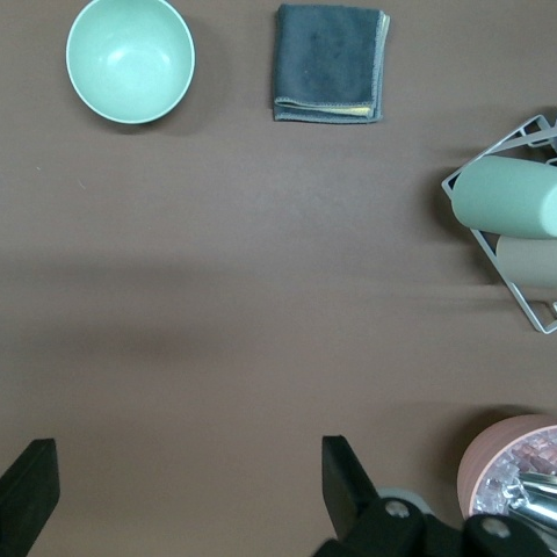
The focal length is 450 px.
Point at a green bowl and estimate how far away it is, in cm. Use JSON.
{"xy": [130, 58], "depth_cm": 51.0}
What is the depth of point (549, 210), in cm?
37.9
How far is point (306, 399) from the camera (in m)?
0.565
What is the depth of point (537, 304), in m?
0.543
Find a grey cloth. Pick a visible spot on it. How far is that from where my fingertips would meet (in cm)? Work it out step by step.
Where the fingertips would meet: at (191, 443), depth: about 16.4 cm
Grey cloth: at (330, 63), depth: about 50.3 cm
Forward = object depth - fingertip depth = 50.3 - 16.4 = 33.9 cm
Right of the fingertips: about 13.4 cm
Down from the fingertips: about -30.5 cm
Straight-line distance = sqrt(forward^2 + right^2 + down^2) = sqrt(33.9^2 + 13.4^2 + (-30.5)^2) = 47.5 cm
